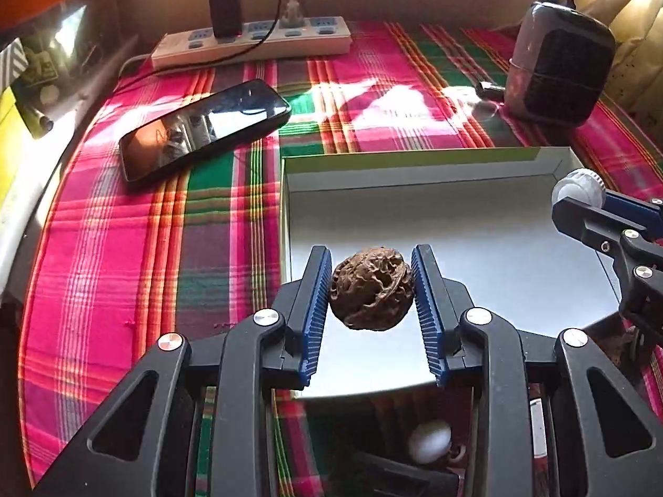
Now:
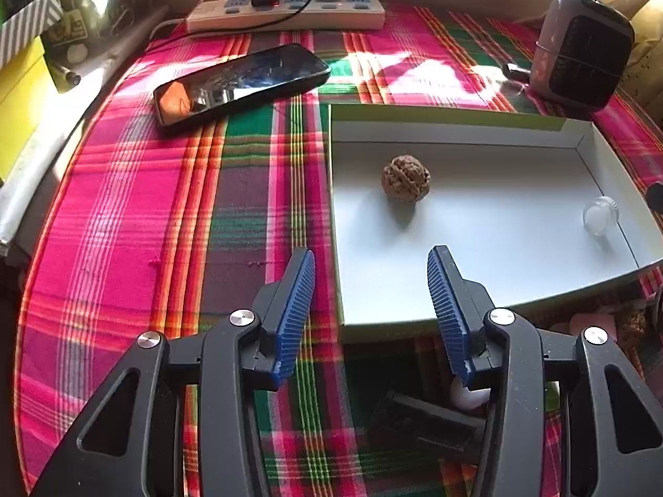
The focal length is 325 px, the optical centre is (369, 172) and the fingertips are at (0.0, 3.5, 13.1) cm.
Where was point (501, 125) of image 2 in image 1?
[470, 161]
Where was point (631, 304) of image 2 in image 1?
[609, 344]
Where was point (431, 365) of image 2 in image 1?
[391, 423]
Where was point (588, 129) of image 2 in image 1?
[565, 154]
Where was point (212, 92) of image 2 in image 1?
[176, 140]
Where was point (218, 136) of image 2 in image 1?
[181, 190]
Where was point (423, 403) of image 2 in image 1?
[381, 459]
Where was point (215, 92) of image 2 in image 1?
[179, 140]
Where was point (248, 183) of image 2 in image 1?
[210, 241]
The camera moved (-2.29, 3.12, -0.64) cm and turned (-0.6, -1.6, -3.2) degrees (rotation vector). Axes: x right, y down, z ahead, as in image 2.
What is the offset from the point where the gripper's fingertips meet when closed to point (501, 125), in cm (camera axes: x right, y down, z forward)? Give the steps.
Same point in image 1: (470, 161)
Lens distortion: too large to triangulate
Depth by eye ≈ 24.1 cm
Right of the camera ≈ 10.4 cm
Down from the camera ≈ -3.7 cm
Offset = (right, down, depth) - fingertips = (10.4, -3.7, 24.1) - (0.0, 3.5, 13.1) = (10.4, -7.2, 11.0) cm
Between the fingers? no
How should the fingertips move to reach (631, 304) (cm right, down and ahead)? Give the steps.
Same point in image 1: (609, 344)
Lens distortion: too large to triangulate
Depth by eye ≈ 15.2 cm
Right of the camera ≈ 17.7 cm
Down from the camera ≈ 8.9 cm
Offset = (right, down, depth) - fingertips = (17.7, 8.9, 15.2) - (0.0, 3.5, 13.1) = (17.7, 5.4, 2.1) cm
Between the fingers? no
